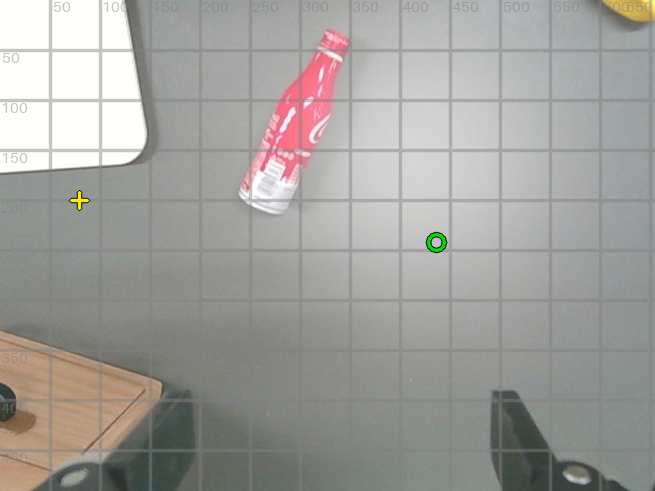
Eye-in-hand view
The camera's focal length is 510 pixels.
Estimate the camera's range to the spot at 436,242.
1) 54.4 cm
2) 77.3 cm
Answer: 1
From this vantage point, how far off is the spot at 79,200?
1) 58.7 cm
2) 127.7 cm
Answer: 1
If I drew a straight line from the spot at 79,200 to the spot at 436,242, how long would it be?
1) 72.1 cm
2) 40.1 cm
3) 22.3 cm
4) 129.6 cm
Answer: 2
